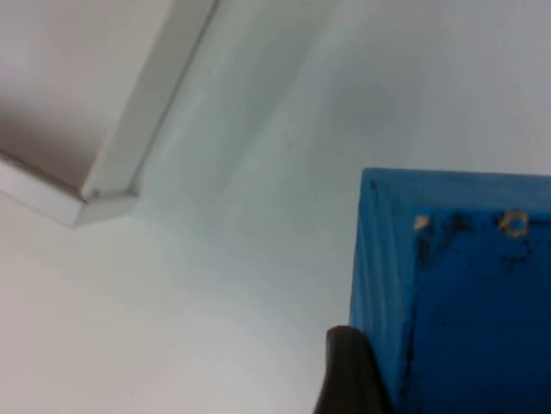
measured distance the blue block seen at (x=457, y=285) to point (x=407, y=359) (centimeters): 1.4
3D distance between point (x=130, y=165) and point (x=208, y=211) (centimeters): 4.8
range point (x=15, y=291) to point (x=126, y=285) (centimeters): 5.7
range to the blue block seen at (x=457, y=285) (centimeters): 8.1
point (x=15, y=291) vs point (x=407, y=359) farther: point (x=15, y=291)
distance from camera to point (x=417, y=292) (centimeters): 8.2
